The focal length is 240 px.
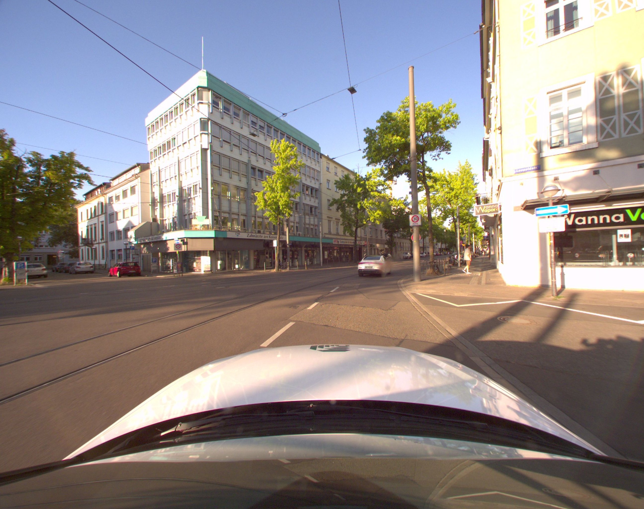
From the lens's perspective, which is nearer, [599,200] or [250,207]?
[599,200]

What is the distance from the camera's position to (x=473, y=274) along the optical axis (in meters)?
15.3

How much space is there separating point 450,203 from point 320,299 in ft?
101

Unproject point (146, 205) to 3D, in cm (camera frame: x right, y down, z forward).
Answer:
(-2414, -632, 3238)

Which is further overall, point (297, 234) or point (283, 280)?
point (297, 234)

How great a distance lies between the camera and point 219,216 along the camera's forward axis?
2490 cm

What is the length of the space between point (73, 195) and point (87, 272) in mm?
18042

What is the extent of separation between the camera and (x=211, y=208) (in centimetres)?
2364

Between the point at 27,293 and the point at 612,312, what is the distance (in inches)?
939

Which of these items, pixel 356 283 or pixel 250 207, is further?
pixel 250 207

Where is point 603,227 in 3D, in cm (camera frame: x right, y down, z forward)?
(999, -90, 871)

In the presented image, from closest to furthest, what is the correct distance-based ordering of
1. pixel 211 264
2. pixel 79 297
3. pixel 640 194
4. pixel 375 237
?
1. pixel 640 194
2. pixel 79 297
3. pixel 211 264
4. pixel 375 237

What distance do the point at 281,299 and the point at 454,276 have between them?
11035 millimetres

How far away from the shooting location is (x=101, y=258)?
41125 millimetres

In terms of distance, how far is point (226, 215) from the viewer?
25.7m

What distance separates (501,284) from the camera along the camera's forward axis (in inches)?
410

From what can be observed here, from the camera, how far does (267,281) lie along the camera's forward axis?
14.4m

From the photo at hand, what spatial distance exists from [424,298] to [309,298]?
3957mm

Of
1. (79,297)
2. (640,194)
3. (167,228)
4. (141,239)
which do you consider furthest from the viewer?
(167,228)

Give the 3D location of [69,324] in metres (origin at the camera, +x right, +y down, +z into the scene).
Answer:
(-6.09, 1.66, 5.70)

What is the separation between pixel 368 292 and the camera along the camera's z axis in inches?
382

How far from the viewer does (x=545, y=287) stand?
943 centimetres

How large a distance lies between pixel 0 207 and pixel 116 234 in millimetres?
21946
